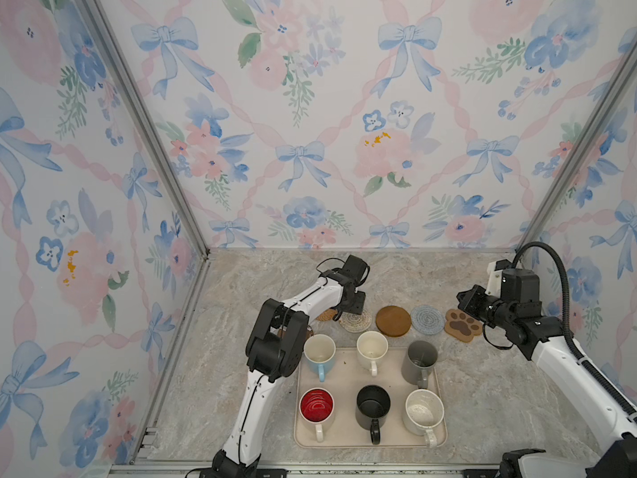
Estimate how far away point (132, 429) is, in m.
0.864
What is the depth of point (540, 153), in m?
0.978
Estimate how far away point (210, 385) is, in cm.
91.1
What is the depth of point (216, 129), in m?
0.921
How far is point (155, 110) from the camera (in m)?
0.881
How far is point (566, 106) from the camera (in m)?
0.870
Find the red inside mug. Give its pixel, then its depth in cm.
(316, 404), 84.9 cm
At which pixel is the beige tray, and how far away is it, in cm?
(343, 432), 83.3 cm
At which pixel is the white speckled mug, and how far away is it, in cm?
(423, 410), 85.2 cm
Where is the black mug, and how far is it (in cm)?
(372, 407), 86.0 cm
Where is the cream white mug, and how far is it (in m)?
(371, 345), 0.928 m
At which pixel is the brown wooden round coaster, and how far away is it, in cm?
(393, 321), 104.2 cm
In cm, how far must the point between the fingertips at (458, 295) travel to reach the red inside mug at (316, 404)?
45.4
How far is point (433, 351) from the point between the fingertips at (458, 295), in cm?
15.6
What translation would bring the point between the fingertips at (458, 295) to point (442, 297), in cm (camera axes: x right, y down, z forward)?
3.7, 1.7, 26.2
